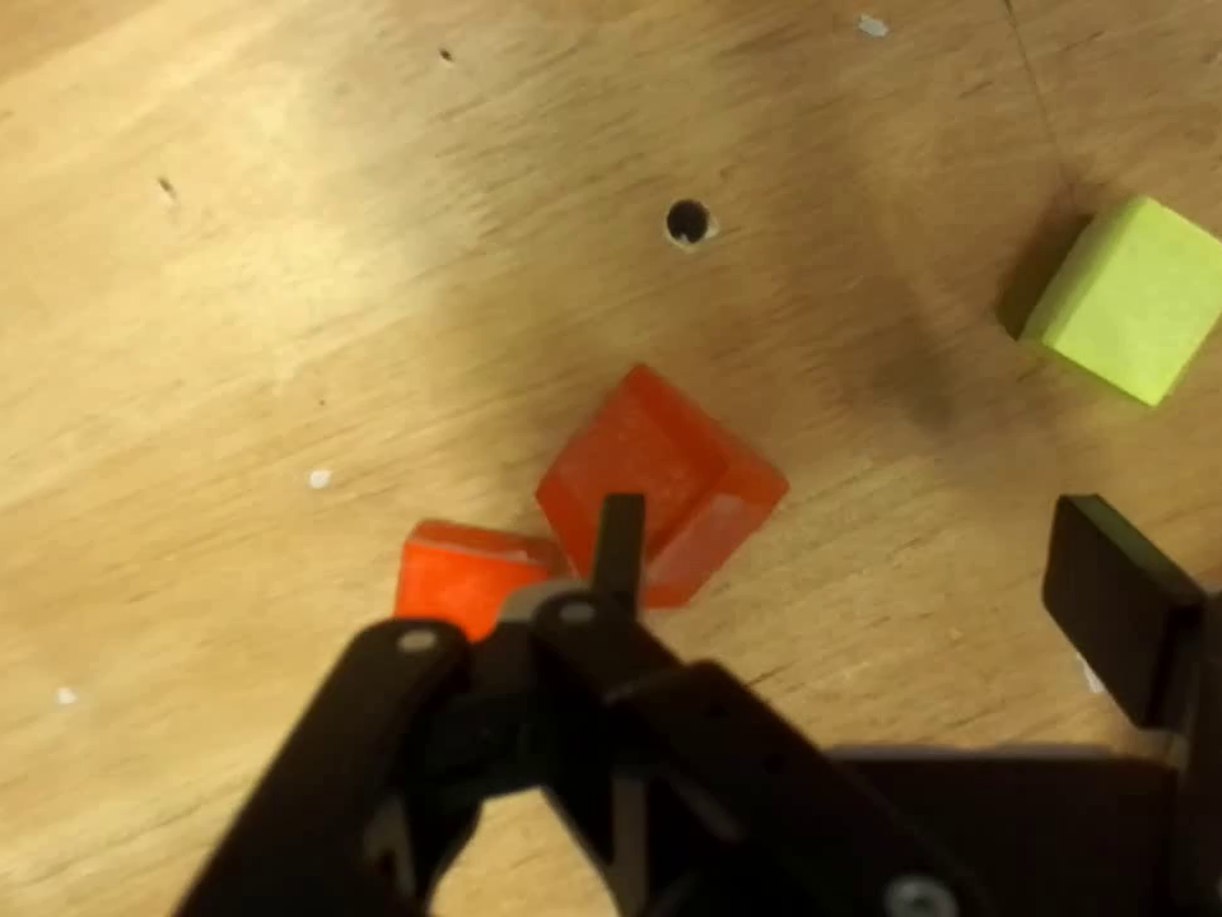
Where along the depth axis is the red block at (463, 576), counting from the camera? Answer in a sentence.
As far as I can tell, the red block at (463, 576) is 0.204 metres from the camera.

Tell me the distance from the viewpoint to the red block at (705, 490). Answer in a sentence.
Looking through the camera, the red block at (705, 490) is about 0.176 metres away.

